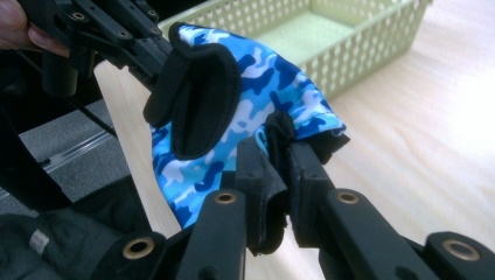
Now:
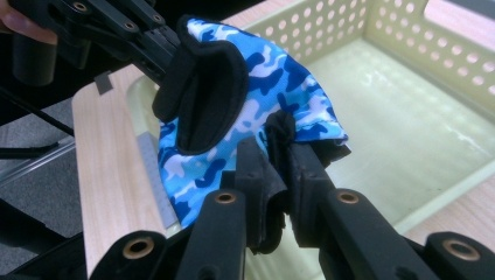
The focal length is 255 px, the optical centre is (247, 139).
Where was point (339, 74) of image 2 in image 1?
[289, 34]
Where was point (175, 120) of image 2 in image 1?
moved
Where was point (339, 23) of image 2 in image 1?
[284, 2]
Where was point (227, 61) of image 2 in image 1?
moved
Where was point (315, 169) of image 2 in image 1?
on the gripper
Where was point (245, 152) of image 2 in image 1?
on the gripper
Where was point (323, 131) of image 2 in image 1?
moved
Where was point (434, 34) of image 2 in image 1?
out of view
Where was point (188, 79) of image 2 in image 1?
moved
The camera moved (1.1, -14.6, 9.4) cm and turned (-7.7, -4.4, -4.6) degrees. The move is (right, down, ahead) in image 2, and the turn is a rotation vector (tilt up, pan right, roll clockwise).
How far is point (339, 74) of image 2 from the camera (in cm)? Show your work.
Same point in image 1: (289, 34)
Lens distortion: small
Corrected for the turn = (289, 34) rotated by (7.7, 4.4, 4.6) degrees = (324, -6)
Disparity in y = -6 − 74 = -80 px
Pixels from centre = -6 − 139 = -145 px
Depth = (focal length × move down − pixels from centre × move ahead) ÷ disparity = (255 × (-14.6) − (-145) × 9.4) ÷ (-80) = (-3723 − (-1363)) ÷ (-80) = -2360 ÷ (-80) = 29.5 cm
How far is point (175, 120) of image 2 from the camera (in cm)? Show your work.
Same point in image 1: it moved, so can't triangulate
Depth by eye ≈ 15.1 cm
